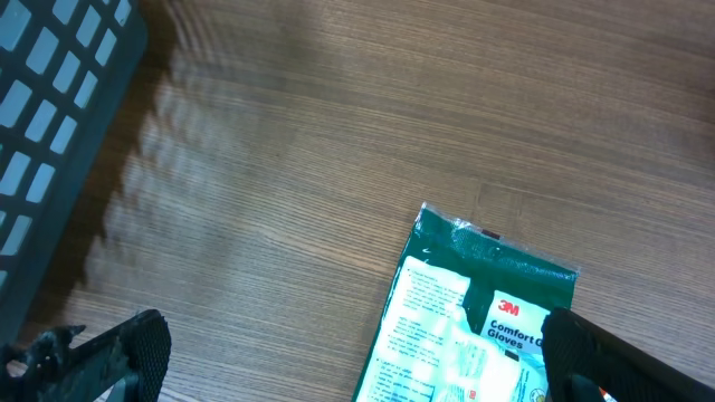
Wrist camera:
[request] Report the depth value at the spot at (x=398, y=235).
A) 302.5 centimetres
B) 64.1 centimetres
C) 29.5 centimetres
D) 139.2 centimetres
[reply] C)
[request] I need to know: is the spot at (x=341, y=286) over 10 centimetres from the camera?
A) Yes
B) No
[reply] A)
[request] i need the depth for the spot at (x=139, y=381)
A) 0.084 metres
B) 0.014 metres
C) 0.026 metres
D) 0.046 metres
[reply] A)
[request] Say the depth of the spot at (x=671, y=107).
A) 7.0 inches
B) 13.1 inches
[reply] B)
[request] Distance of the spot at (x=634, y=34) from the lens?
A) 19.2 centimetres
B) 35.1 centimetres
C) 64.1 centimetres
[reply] B)
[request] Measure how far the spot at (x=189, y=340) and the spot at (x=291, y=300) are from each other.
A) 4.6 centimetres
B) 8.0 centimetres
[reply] B)
